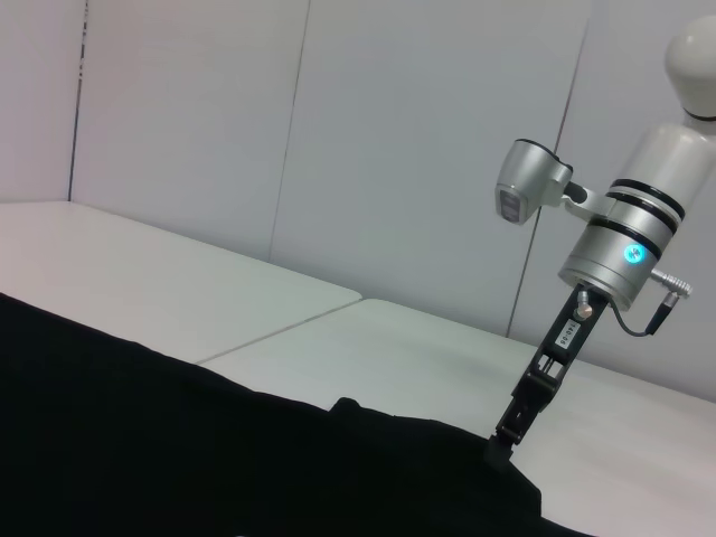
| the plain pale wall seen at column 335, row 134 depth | 891 mm |
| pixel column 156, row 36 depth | 965 mm |
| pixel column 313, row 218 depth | 922 mm |
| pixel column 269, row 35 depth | 902 mm |
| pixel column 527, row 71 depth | 792 mm |
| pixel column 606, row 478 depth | 524 mm |
